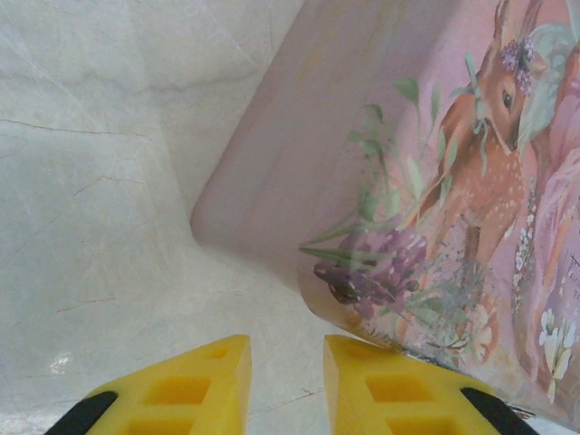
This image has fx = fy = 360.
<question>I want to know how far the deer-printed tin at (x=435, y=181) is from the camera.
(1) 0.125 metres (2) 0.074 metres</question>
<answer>2</answer>
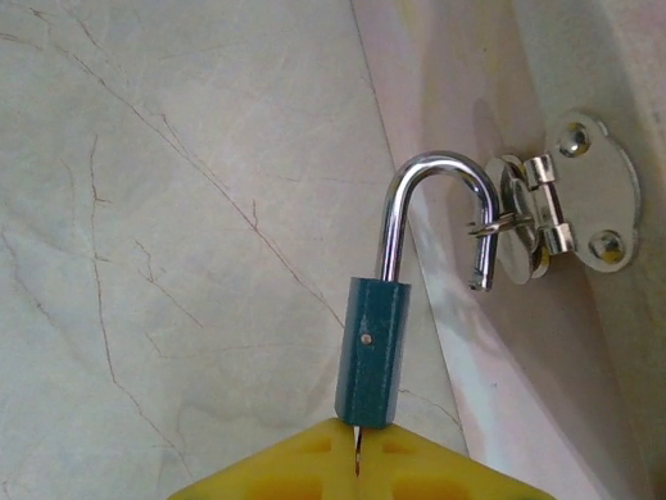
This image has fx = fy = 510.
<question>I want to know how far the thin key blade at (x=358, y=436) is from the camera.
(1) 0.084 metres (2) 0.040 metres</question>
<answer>1</answer>
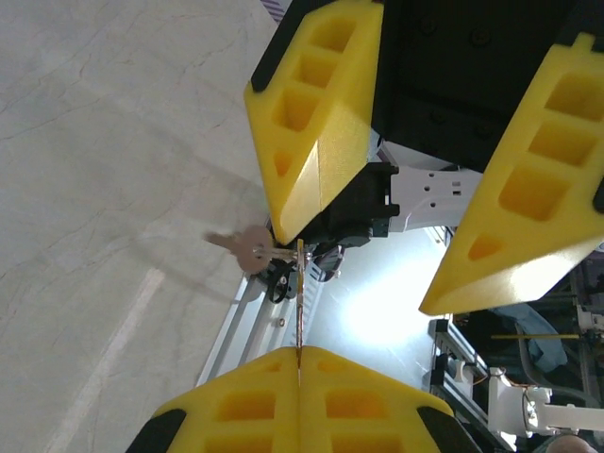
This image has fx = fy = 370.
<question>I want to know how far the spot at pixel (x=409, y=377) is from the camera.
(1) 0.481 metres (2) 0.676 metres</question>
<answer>2</answer>
